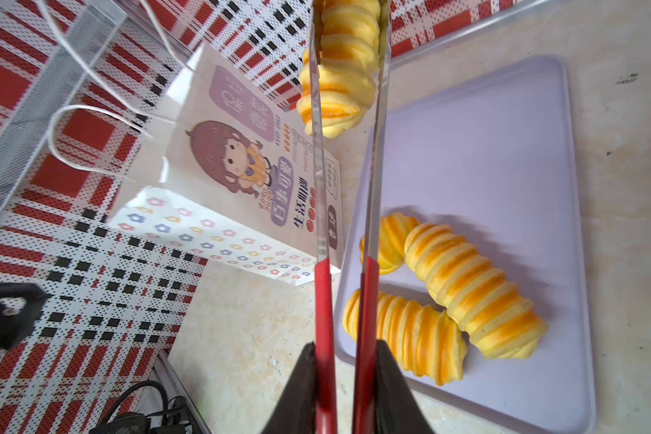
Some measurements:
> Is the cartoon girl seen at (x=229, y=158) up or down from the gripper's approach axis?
up
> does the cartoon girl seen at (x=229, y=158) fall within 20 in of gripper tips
yes
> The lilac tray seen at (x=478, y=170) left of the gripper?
no
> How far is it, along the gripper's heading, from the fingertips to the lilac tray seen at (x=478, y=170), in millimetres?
237 mm
